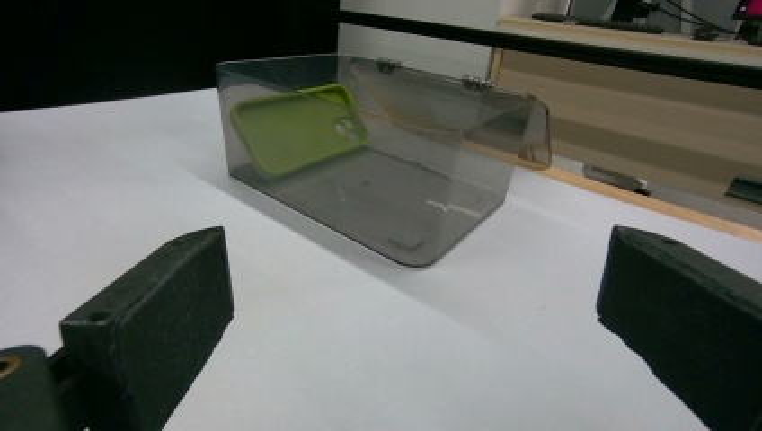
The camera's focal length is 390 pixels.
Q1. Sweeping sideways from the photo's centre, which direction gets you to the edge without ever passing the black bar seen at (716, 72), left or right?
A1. Left.

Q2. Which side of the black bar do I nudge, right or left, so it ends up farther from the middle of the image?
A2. Left.

